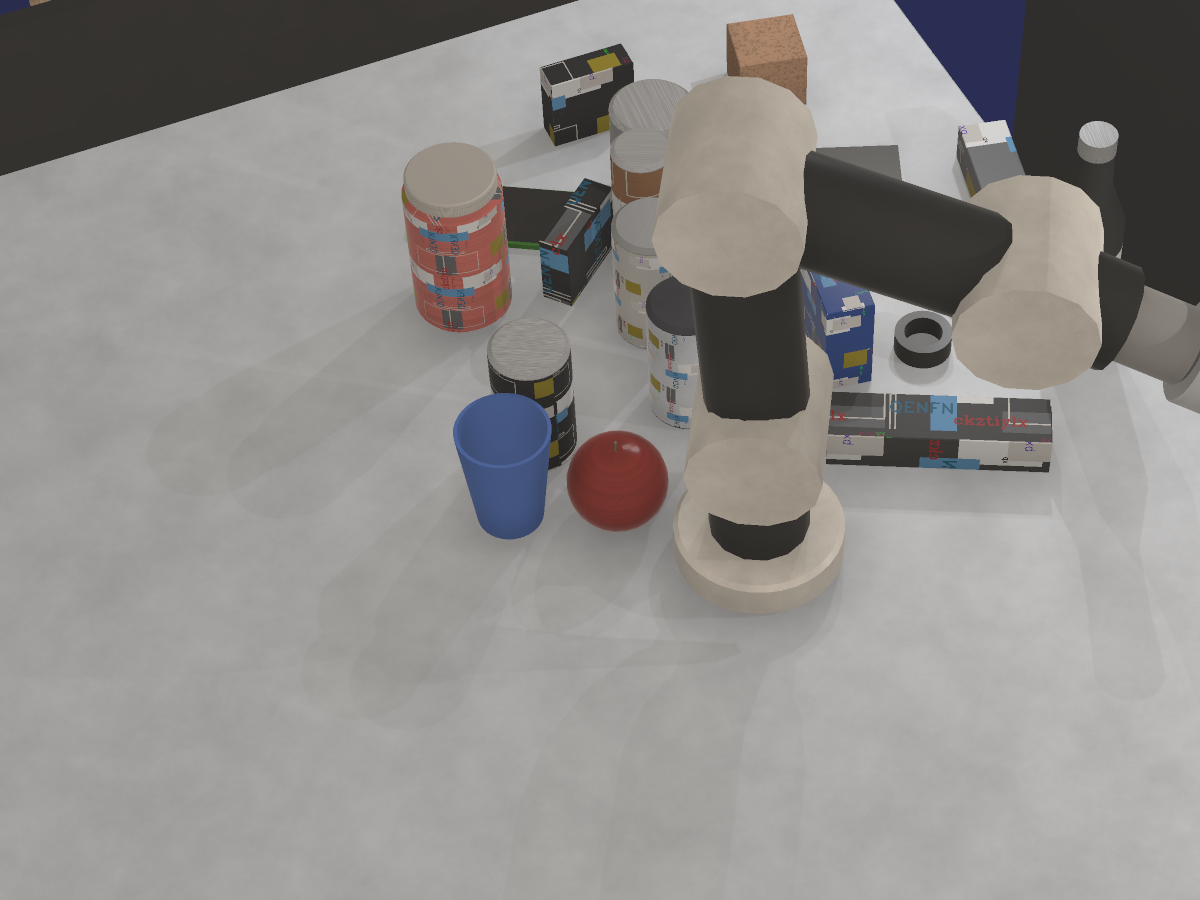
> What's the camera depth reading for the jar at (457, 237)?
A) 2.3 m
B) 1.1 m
A
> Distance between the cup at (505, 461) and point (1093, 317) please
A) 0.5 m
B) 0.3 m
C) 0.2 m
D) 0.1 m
A
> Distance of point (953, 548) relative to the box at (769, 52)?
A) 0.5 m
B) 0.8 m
A
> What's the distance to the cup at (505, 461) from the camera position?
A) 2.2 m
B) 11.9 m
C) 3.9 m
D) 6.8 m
A
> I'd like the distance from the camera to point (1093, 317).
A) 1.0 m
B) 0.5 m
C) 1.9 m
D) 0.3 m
C
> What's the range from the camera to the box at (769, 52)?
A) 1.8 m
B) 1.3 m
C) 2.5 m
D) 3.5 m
C
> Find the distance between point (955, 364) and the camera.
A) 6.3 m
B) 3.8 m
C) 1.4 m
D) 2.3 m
D
